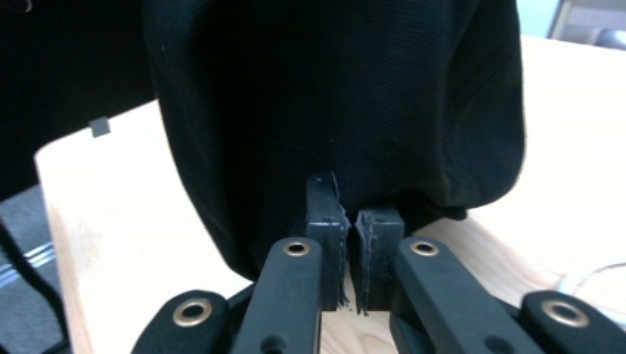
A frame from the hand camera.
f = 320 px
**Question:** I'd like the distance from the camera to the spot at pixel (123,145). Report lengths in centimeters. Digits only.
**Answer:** 35.8

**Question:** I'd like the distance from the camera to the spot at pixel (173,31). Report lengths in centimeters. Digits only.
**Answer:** 6.7

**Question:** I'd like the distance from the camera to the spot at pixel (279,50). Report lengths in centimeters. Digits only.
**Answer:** 8.1

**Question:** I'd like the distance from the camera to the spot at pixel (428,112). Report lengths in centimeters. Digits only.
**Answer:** 7.3

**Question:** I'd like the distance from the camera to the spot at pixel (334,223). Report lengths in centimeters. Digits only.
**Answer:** 7.8

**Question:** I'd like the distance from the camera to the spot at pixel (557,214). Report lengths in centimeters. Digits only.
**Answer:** 21.4

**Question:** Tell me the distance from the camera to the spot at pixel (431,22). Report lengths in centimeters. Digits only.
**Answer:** 6.5

